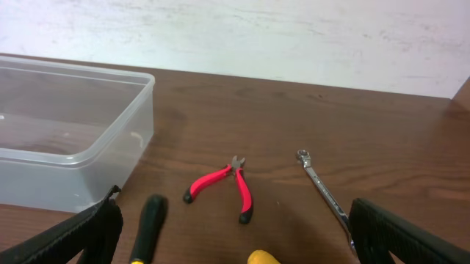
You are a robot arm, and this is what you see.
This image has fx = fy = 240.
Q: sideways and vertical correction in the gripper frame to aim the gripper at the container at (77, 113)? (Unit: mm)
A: 248 mm left, 58 mm down
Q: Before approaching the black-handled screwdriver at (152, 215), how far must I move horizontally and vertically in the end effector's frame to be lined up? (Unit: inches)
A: 3.4 in left, 4.5 in down
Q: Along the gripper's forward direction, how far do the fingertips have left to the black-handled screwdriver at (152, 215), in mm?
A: 120 mm
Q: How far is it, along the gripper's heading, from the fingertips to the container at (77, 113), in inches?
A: 11.0 in
